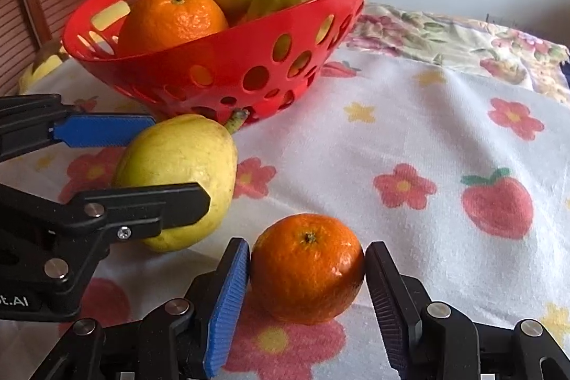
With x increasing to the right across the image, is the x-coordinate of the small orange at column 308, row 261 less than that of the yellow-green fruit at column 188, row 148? no
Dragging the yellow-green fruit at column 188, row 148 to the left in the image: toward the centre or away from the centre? away from the centre
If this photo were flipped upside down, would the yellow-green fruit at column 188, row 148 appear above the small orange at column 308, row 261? no
